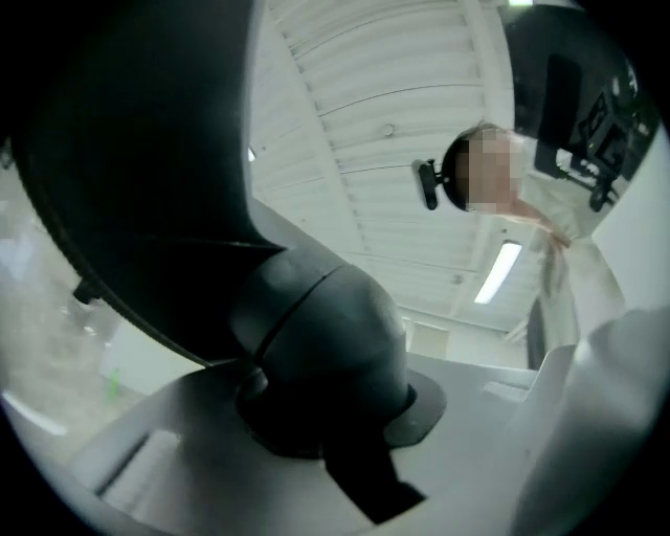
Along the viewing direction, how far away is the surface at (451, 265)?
1.99 m
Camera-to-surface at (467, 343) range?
2.38 m
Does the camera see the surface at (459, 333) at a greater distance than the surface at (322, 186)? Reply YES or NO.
YES
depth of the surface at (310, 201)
2.50 m
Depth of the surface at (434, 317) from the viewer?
3.01 m
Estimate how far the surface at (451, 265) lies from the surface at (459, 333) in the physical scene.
1.72 m
